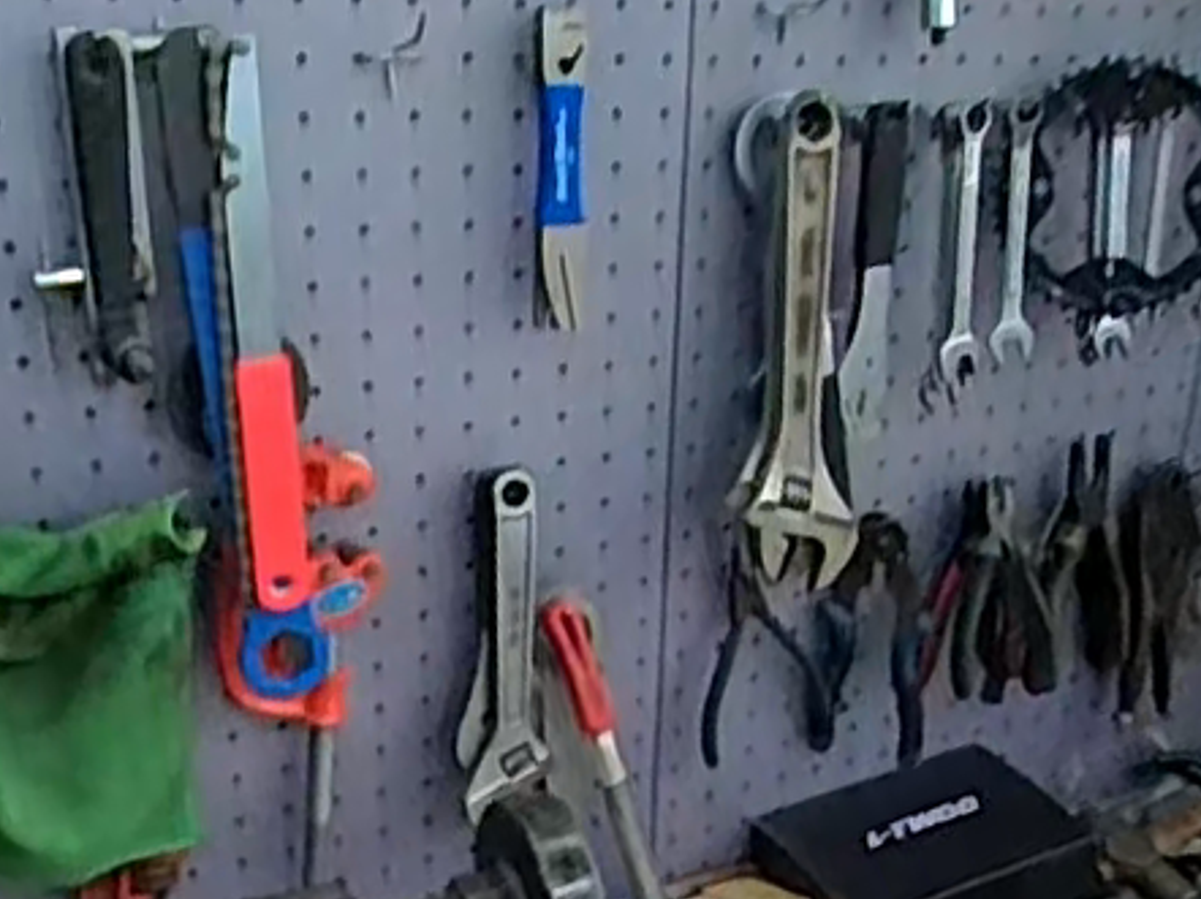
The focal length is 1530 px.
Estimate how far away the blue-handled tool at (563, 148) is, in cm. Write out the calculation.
Opposite edges: (561, 7), (561, 328)
Physical size parallel to the image plane ~ 17.8 cm
Apparent size = 328 - 7 = 321 px
Distance from the camera = focal length * physical size / apparent size = 1530 * 17.8 / 321 = 84.8 cm
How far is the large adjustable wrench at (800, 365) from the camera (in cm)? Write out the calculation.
Opposite edges: (791, 104), (809, 592)
Physical size parallel to the image plane ~ 29.1 cm
Apparent size = sqrt((809 - 791)**2 + (592 - 104)**2) = 488 px
Distance from the camera = focal length * physical size / apparent size = 1530 * 29.1 / 488 = 91.2 cm
